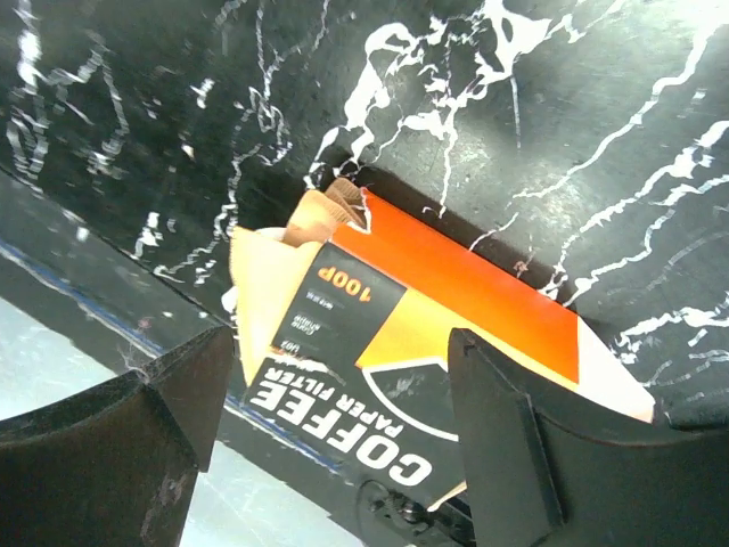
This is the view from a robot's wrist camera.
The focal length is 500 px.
(1) Quick one: depth of point column 152, row 46?
a: 24.2 cm
b: 13.2 cm
Solution: a
(2) how far point column 250, row 145 from point column 400, row 181
a: 3.8 cm
b: 8.1 cm
Solution: b
(3) what is distance of point column 693, row 133 to the camera
a: 10.7 cm
b: 20.1 cm
c: 5.7 cm
Solution: b
(4) am i right that point column 619, row 74 is further from camera than point column 27, row 321
a: No
b: Yes
Solution: a
(5) From point column 619, row 74, how far is point column 693, row 133?
a: 12.1 cm
b: 6.9 cm
c: 21.1 cm
d: 4.0 cm
Solution: d
(6) What's the straight distance from point column 152, row 46 over to point column 173, row 492?
a: 93.8 cm
b: 35.7 cm
c: 22.0 cm
d: 57.9 cm
Solution: c
(7) Determine whether point column 400, row 181 is positioned at a distance of less than 56 cm from the camera.
a: Yes
b: No
Solution: a
